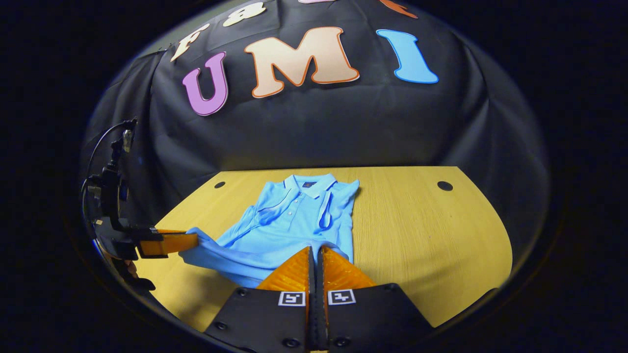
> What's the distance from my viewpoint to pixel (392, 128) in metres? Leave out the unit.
0.435
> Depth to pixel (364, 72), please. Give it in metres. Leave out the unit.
0.341
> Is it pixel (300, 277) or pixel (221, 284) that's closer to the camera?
pixel (300, 277)
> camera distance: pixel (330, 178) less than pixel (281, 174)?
yes
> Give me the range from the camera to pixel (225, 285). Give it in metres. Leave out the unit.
0.193
